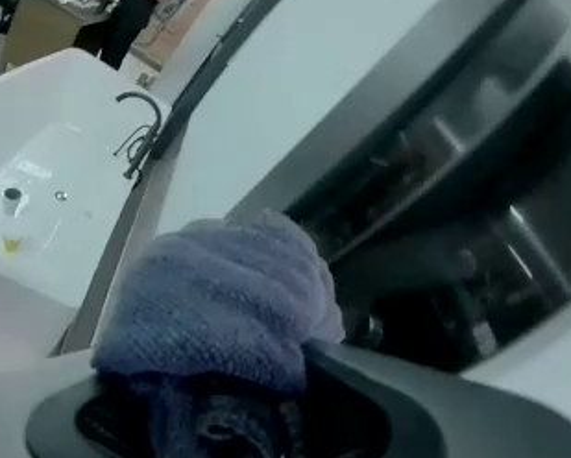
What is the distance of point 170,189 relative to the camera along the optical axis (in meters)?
0.980

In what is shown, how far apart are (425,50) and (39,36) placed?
2.096 meters

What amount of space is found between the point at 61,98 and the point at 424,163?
6.229 feet

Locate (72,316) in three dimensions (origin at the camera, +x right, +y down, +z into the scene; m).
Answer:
(-0.549, 0.250, 0.593)

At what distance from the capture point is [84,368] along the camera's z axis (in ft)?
0.220

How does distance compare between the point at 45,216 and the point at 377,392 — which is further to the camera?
the point at 45,216

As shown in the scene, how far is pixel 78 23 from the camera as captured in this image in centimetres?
109.3

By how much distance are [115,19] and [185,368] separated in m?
2.390

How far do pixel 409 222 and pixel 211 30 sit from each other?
271.7cm

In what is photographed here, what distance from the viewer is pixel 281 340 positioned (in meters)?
0.088

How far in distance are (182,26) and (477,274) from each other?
12.232 ft

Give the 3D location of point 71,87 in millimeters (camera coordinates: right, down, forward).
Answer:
(-1280, -851, 1235)

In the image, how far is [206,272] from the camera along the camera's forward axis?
0.085 meters

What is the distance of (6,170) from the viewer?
880 millimetres

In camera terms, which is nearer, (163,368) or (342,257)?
(163,368)

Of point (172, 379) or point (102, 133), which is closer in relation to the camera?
point (172, 379)

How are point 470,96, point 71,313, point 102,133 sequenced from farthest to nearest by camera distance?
point 102,133
point 71,313
point 470,96

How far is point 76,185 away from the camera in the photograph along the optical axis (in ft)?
3.795

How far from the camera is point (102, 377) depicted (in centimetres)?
6.7

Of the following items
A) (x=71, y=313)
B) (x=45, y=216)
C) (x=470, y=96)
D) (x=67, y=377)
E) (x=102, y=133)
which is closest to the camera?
(x=67, y=377)

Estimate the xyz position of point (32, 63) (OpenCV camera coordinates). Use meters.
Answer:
(-1.161, -0.765, 0.824)

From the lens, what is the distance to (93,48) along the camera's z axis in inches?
56.62

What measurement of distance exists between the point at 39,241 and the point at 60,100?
0.948m
